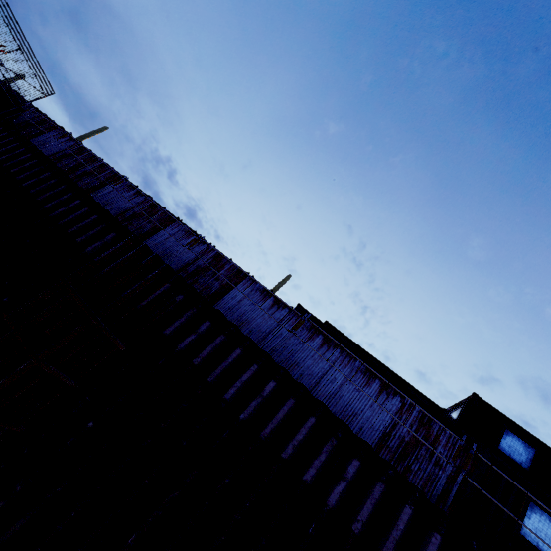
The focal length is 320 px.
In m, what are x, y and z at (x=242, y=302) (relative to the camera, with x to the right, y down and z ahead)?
(-1.10, 0.87, 10.43)

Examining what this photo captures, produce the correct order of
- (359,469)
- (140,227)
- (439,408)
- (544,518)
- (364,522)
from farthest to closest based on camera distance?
(439,408) > (140,227) > (544,518) > (359,469) > (364,522)

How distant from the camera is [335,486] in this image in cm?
556

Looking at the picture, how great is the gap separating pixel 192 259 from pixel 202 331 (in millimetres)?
4836

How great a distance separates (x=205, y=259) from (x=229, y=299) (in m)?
1.94

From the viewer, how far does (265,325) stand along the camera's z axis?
9964 millimetres

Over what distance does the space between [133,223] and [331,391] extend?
9509 millimetres

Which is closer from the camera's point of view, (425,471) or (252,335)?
(425,471)

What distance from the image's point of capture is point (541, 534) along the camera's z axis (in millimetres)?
7231

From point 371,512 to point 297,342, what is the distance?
15.6 ft

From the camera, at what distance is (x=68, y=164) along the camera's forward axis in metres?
14.5

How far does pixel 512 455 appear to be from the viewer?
10.3 m

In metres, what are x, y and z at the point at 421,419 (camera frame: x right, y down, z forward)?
(3.79, 3.75, 8.49)

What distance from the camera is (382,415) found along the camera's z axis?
336 inches

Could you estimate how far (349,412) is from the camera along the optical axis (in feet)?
28.1

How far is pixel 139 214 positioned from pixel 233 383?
353 inches

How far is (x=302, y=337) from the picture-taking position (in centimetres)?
974

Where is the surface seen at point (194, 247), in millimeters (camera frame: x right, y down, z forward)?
(-3051, -1035, 11726)

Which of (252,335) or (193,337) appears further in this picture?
(252,335)

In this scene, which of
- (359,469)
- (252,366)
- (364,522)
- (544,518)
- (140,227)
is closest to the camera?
(364,522)

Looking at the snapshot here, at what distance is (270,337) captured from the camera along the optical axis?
383 inches

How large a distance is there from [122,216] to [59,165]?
16.9 ft

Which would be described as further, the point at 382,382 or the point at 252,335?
the point at 252,335
